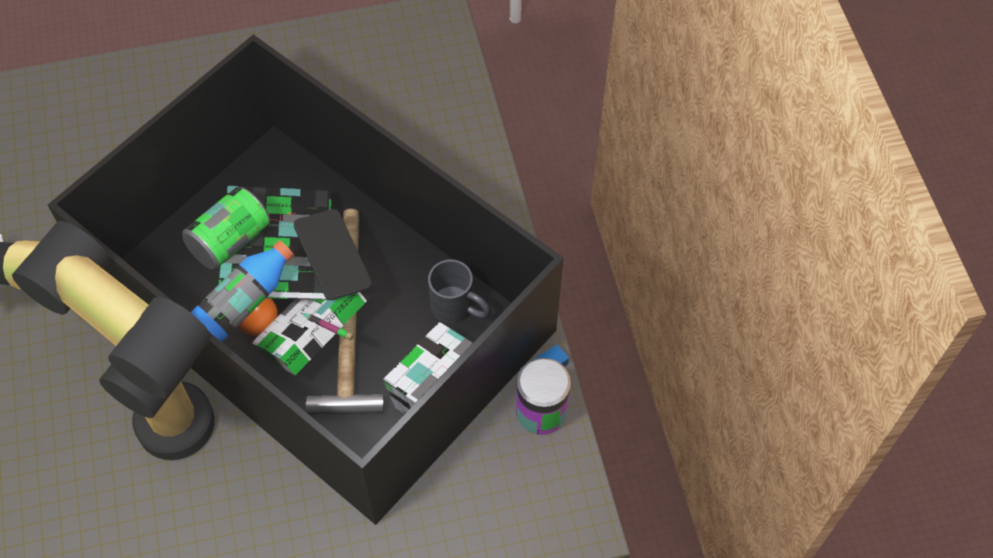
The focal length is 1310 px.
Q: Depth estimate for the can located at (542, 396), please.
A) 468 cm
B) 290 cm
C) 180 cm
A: C) 180 cm
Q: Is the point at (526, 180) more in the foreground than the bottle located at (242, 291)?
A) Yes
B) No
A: B) No
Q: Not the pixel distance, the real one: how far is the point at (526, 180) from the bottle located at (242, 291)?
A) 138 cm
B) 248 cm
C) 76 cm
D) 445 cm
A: A) 138 cm
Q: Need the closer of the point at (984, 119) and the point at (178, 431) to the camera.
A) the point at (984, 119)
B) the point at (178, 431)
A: B) the point at (178, 431)
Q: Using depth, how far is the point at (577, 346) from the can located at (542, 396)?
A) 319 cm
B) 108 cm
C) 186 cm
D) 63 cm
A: B) 108 cm
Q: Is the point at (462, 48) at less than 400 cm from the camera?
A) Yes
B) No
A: A) Yes
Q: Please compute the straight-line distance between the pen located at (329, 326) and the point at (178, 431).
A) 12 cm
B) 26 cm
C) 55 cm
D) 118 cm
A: B) 26 cm
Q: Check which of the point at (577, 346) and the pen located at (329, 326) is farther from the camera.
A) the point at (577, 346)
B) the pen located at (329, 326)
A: A) the point at (577, 346)
